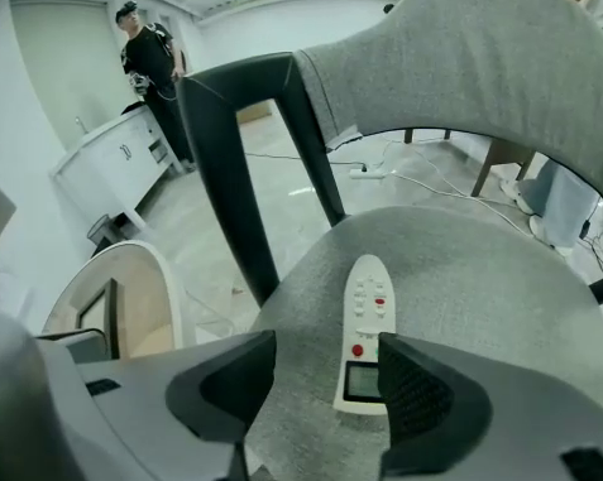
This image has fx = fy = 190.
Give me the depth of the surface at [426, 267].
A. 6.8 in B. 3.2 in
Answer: A. 6.8 in
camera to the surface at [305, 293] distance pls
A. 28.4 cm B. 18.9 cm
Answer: B. 18.9 cm
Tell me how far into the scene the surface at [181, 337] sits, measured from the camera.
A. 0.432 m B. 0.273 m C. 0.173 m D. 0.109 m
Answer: C. 0.173 m
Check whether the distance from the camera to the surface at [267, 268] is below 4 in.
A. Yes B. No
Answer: B. No
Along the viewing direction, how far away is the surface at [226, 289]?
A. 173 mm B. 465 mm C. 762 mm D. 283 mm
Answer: C. 762 mm
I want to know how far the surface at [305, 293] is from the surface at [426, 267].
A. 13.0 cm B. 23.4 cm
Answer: A. 13.0 cm
